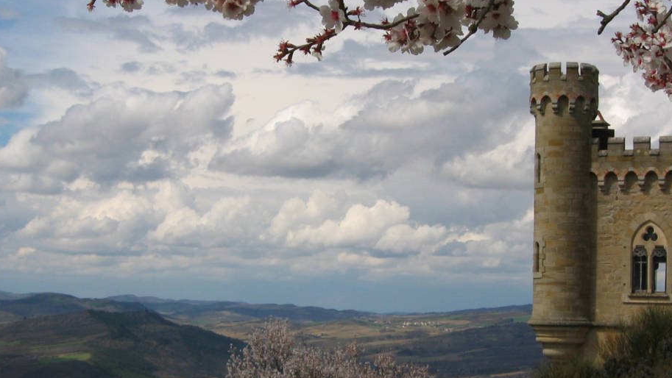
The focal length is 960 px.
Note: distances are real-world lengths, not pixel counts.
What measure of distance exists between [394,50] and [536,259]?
77.3 feet

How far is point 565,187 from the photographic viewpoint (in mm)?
28968

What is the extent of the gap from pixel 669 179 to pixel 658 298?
3.53 metres

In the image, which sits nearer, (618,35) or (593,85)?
(618,35)

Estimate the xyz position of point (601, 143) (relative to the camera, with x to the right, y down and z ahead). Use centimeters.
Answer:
(826, -141, 2981)

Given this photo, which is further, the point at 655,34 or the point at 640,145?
the point at 640,145

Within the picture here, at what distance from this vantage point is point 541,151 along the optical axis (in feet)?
96.7

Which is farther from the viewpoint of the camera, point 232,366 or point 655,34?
point 232,366

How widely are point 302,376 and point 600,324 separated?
8987 mm

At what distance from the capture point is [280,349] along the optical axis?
30768mm

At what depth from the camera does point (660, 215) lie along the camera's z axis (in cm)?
2851

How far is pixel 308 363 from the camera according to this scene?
28.6 meters

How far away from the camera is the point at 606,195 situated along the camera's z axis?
2896 cm

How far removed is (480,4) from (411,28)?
0.51 m

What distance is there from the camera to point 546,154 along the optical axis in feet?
96.0

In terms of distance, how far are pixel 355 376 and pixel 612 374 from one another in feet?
29.8

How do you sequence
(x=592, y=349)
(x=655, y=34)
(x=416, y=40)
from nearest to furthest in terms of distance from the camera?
(x=416, y=40) < (x=655, y=34) < (x=592, y=349)

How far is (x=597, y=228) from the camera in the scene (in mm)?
28972

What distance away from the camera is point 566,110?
2913 cm

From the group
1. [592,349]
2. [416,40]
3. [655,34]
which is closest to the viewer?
[416,40]

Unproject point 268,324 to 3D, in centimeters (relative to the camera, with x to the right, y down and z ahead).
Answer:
(-231, 464, 3260)

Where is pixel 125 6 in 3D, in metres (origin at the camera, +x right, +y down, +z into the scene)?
(-1.63, -1.41, 7.40)

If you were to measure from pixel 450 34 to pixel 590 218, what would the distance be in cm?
2399
